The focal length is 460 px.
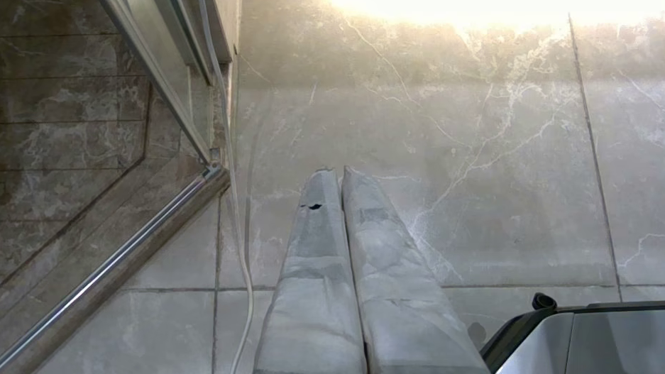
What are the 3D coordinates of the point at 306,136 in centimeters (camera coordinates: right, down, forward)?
(-4.4, -7.7, 72.0)

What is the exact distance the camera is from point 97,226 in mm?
624

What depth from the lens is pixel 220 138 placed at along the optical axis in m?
0.674

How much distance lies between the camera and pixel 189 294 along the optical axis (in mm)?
623

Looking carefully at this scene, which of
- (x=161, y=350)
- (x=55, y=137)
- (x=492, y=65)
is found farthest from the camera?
(x=492, y=65)

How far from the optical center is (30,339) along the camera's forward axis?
550mm

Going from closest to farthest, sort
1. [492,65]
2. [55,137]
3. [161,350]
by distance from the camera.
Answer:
[161,350] → [55,137] → [492,65]

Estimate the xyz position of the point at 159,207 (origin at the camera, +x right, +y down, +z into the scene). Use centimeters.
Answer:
(-24.3, 2.9, 62.4)

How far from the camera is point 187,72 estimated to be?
23.51 inches

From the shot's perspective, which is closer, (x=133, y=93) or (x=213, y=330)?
(x=213, y=330)

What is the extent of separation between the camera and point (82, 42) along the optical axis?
71.7 cm

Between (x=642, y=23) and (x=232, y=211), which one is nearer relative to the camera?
(x=232, y=211)

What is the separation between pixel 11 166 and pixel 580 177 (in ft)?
2.769

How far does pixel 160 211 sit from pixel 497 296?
1.596 feet

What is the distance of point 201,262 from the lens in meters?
0.641

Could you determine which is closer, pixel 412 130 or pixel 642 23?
pixel 412 130

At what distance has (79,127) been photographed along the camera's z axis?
26.40 inches

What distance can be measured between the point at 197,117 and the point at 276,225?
0.190 metres

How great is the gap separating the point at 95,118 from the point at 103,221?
0.544 ft

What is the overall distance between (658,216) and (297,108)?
56.0 cm

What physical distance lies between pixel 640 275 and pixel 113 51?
0.855 meters

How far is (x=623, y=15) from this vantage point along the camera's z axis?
0.818 meters

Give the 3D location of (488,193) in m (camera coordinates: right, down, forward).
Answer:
(0.229, 0.010, 0.707)
